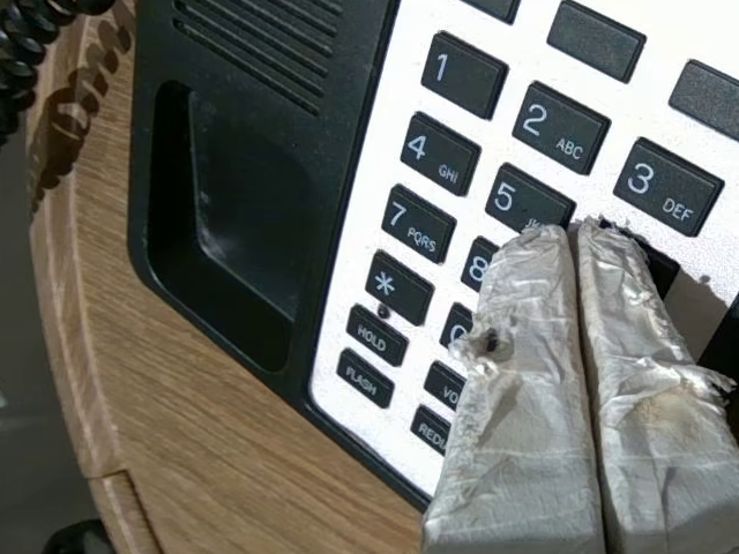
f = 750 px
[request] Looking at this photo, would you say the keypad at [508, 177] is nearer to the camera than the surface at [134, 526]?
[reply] Yes.
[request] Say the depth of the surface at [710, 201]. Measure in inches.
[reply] 4.1 inches, roughly.
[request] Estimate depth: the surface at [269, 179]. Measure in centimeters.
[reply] Close to 18.1 centimeters.
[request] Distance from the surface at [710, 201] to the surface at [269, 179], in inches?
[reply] About 4.2 inches, straight-line.
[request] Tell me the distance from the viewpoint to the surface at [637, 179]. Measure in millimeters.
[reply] That's 112 millimeters.
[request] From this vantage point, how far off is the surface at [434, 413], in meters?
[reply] Approximately 0.158 meters.
